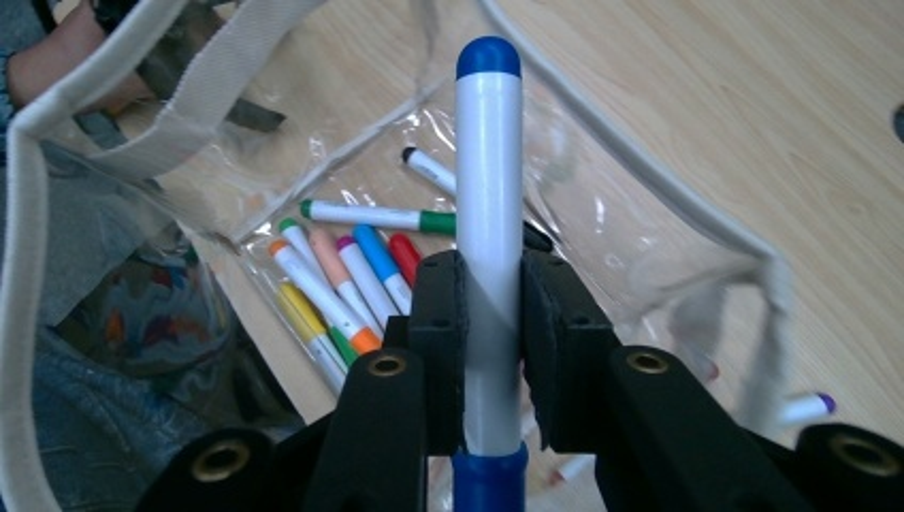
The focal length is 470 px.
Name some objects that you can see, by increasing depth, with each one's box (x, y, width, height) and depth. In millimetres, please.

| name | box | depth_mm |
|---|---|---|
| purple marker | [778, 393, 58, 34] | 300 |
| orange marker | [269, 239, 113, 115] | 305 |
| green marker | [328, 326, 30, 41] | 312 |
| purple marker | [337, 235, 62, 94] | 322 |
| yellow marker | [277, 282, 71, 113] | 326 |
| red marker | [388, 233, 34, 55] | 331 |
| green marker | [301, 201, 155, 34] | 342 |
| black marker | [401, 147, 153, 105] | 350 |
| clear plastic bag | [11, 0, 778, 435] | 382 |

